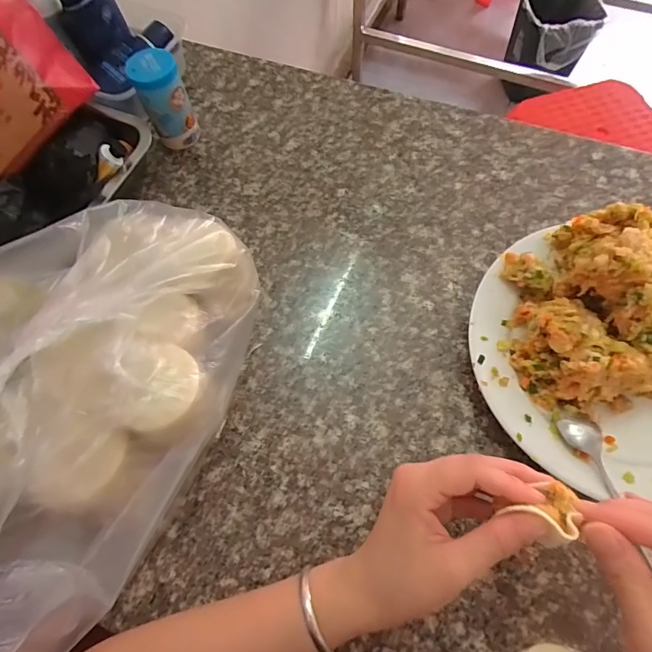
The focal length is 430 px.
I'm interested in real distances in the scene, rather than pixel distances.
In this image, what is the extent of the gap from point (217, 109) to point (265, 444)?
39.9 cm

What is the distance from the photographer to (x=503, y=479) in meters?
0.25

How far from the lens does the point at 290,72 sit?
53.7cm

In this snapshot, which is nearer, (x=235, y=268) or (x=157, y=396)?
(x=157, y=396)

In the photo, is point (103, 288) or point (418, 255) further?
point (418, 255)

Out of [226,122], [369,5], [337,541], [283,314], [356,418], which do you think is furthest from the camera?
[369,5]

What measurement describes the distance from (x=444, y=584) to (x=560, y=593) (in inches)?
5.51

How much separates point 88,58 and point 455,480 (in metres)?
0.59

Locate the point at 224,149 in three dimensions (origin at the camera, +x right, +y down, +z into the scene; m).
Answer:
(-0.117, -0.204, 0.494)

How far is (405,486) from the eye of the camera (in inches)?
9.92

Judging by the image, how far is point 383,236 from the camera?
44.1 centimetres

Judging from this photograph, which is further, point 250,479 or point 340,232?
point 340,232

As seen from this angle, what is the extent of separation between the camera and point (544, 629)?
0.30m

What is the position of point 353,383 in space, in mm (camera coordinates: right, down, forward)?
(24, 51, 380)

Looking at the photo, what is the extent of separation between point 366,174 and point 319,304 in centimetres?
16.5

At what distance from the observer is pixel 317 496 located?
34.4 cm

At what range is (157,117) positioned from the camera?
46.2cm

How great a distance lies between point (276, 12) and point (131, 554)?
1258mm

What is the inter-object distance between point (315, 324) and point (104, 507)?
0.22 meters

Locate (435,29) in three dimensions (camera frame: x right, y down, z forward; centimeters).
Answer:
(44.4, -120.4, 173.6)

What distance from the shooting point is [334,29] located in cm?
131.0

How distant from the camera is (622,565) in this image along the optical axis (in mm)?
214

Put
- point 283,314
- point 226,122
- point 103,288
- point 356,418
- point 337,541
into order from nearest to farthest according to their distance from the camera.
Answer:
point 103,288
point 337,541
point 356,418
point 283,314
point 226,122
